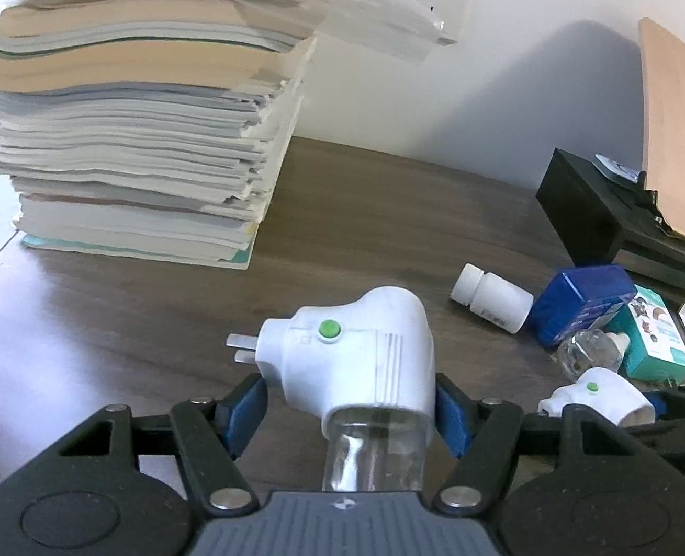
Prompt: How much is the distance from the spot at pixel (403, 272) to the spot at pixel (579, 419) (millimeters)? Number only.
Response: 231

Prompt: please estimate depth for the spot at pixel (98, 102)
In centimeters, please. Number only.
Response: 18.0

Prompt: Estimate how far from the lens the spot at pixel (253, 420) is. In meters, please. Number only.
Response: 0.115

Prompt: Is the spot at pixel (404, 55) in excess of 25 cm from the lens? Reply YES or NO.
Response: NO

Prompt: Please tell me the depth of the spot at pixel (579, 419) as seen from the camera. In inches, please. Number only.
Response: 3.1

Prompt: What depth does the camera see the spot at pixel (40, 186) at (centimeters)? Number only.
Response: 21.5

